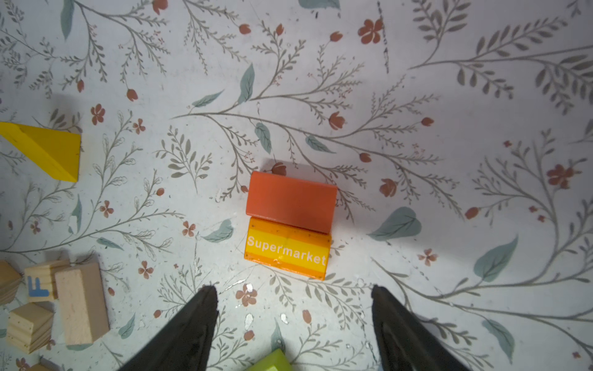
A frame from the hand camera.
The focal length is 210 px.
camera-to-orange block at (290, 201) distance: 13.8 cm
pixel (337, 87) camera distance: 14.7 cm
the Supermarket block at (287, 250) camera distance: 14.0 cm
